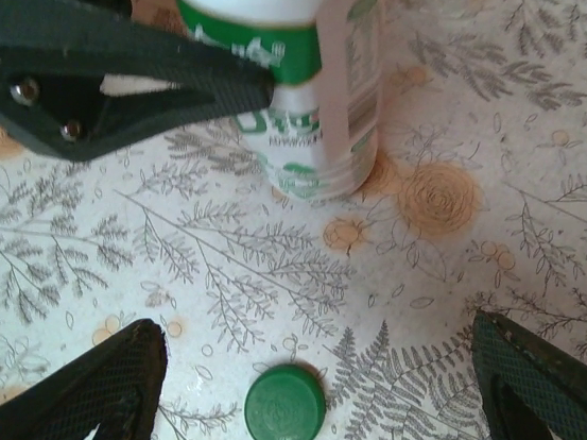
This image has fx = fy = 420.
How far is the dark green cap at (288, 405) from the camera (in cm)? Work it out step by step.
Physical size ≈ 4.1 cm
Edges: (244, 405), (325, 405)
Size in the image = 325 - 244 = 81 px
Depth = focal length · physical size / size in the image = 420 · 4.1 / 81 = 21.3 cm
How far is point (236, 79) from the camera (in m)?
0.108
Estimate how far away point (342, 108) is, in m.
0.139
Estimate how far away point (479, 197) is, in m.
0.227
